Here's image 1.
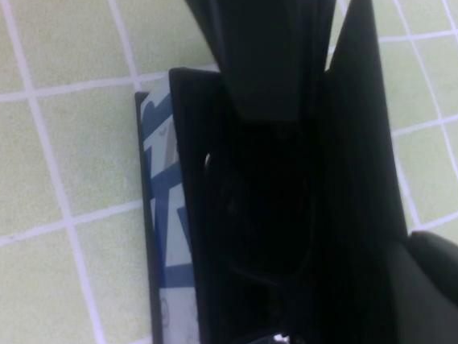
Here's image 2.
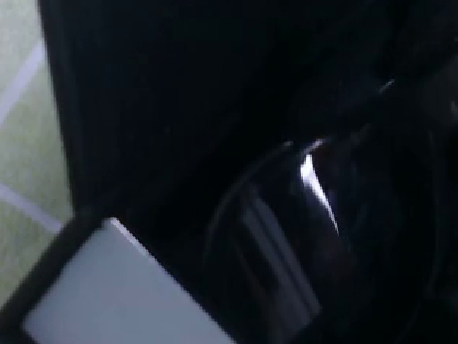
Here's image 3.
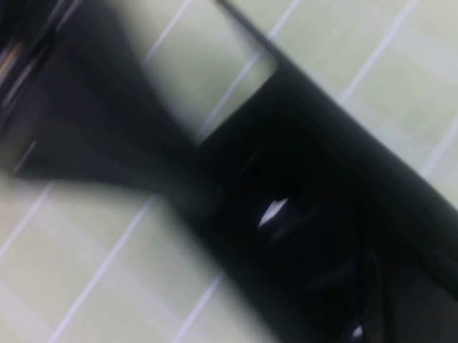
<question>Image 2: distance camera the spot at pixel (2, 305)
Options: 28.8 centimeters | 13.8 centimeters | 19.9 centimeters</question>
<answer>13.8 centimeters</answer>
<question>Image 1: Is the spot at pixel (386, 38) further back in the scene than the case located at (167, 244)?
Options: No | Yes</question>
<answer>Yes</answer>
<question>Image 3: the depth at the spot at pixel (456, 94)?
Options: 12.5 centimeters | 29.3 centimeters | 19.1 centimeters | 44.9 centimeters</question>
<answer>19.1 centimeters</answer>
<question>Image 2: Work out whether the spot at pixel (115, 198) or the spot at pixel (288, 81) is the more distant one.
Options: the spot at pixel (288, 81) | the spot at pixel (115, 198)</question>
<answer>the spot at pixel (288, 81)</answer>
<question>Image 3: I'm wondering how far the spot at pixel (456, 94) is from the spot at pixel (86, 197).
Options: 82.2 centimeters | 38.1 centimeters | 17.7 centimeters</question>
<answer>17.7 centimeters</answer>
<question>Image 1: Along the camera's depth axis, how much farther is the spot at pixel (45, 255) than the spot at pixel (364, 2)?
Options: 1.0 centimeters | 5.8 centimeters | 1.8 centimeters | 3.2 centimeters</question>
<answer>5.8 centimeters</answer>
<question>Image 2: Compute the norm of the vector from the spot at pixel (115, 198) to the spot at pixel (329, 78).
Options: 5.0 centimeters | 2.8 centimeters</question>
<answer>5.0 centimeters</answer>
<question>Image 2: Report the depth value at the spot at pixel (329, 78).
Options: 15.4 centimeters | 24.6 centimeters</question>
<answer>15.4 centimeters</answer>
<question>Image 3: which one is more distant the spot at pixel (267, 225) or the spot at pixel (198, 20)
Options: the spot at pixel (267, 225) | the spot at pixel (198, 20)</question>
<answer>the spot at pixel (198, 20)</answer>
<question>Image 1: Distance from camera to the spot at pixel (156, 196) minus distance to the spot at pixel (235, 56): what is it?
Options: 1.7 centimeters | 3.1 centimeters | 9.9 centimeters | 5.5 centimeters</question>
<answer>5.5 centimeters</answer>
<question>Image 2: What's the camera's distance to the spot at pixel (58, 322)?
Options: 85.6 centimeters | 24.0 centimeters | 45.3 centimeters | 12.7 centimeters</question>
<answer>12.7 centimeters</answer>
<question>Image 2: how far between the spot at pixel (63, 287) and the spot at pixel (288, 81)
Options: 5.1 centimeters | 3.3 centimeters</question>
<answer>5.1 centimeters</answer>
